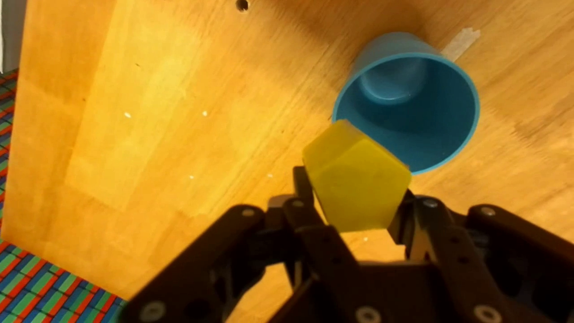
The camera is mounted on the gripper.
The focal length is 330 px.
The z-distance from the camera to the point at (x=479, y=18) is 21.6 cm.
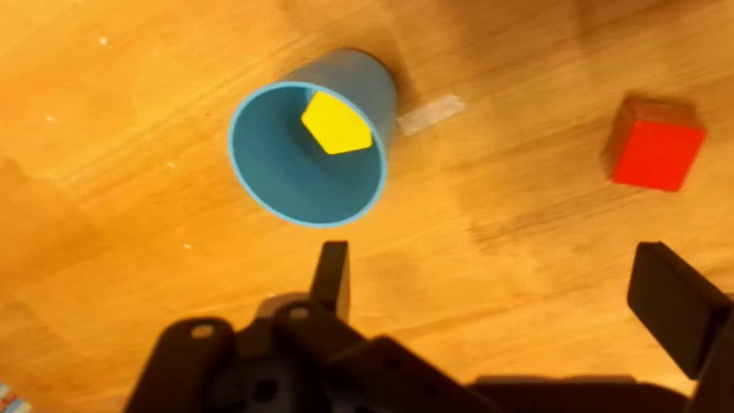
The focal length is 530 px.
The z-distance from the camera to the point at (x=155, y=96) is 34.7 cm.
